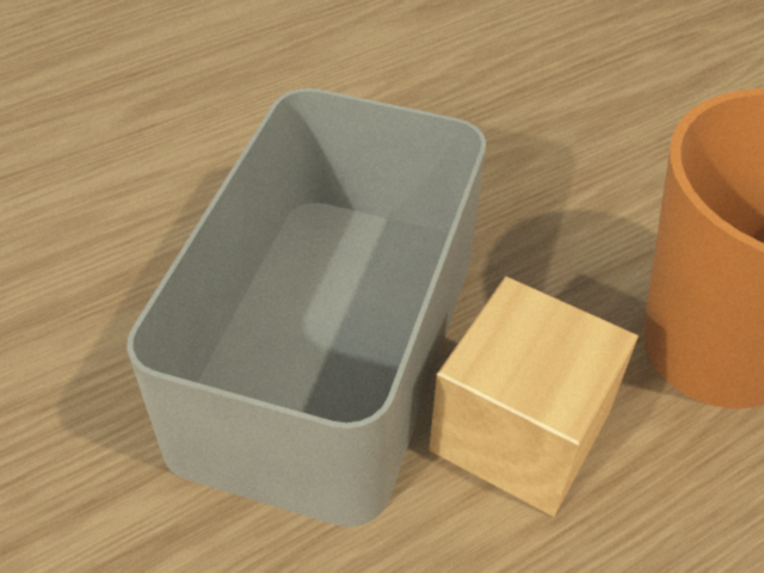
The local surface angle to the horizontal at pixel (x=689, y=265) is 82°.
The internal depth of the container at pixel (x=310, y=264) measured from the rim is 54 millimetres.
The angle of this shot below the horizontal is 50°.
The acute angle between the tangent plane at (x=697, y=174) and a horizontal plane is 82°.
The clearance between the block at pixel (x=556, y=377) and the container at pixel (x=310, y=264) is 7 millimetres.
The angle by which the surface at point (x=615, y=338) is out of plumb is 90°.
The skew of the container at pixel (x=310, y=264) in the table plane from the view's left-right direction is 72°.
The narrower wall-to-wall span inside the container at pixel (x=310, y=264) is 72 millimetres.
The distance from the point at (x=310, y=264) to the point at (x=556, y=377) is 117 millimetres.
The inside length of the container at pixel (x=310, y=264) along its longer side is 125 millimetres.
